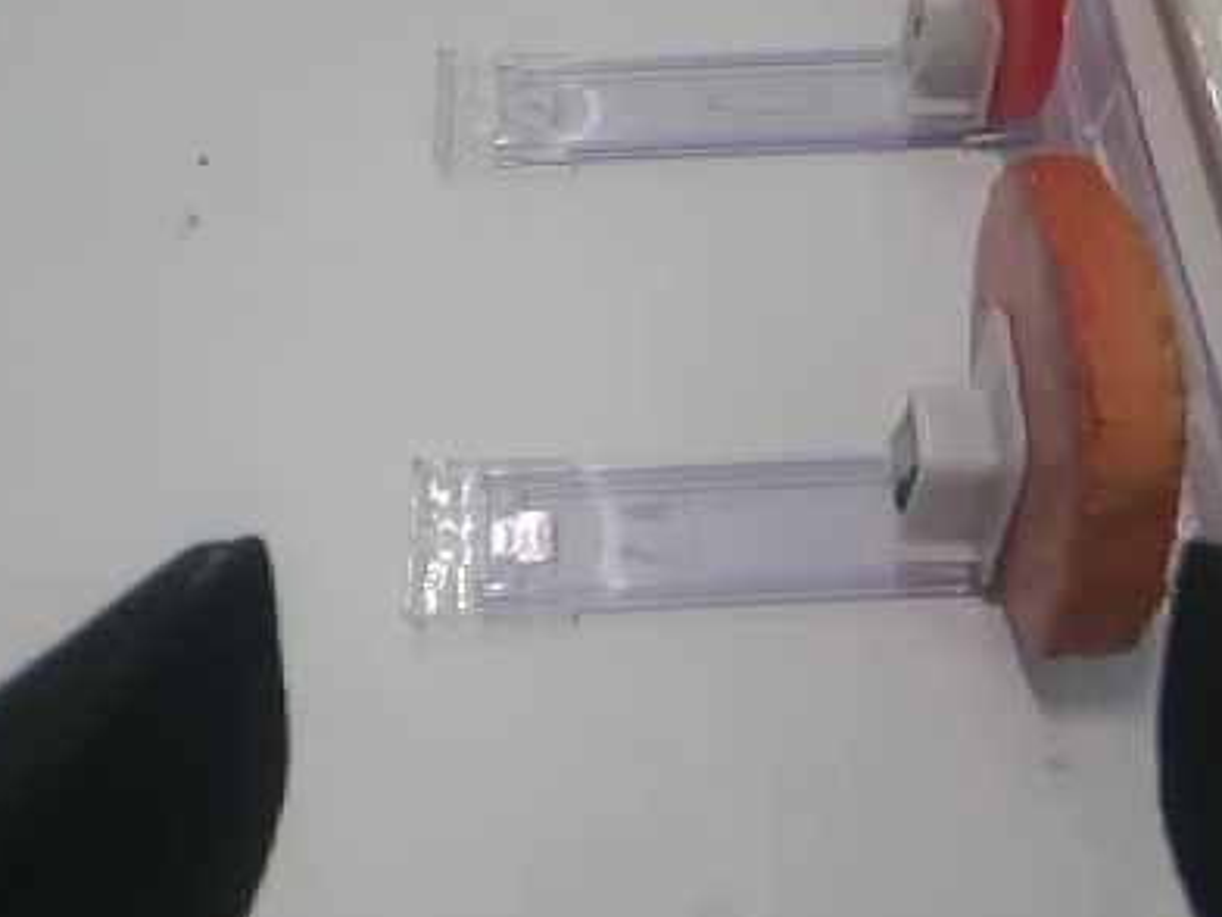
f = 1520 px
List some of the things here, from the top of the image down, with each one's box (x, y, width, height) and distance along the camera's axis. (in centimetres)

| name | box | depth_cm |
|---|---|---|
| clear plastic rail | [433, 47, 589, 128] | 41.5 |
| clear plastic rail | [405, 455, 583, 172] | 34.0 |

